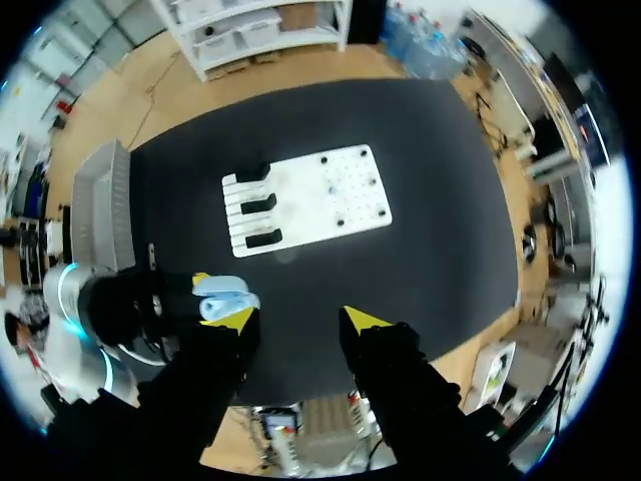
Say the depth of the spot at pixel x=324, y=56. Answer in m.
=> It's roughly 1.237 metres from the lens.
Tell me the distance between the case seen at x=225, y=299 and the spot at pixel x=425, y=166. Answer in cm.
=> Roughly 43.4 centimetres in a straight line.
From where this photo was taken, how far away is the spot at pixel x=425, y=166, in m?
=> Approximately 0.384 metres.
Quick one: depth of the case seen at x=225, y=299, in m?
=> Roughly 0.164 metres from the viewpoint.
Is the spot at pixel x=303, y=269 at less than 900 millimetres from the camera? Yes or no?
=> yes
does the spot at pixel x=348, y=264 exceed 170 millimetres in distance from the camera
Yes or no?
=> yes
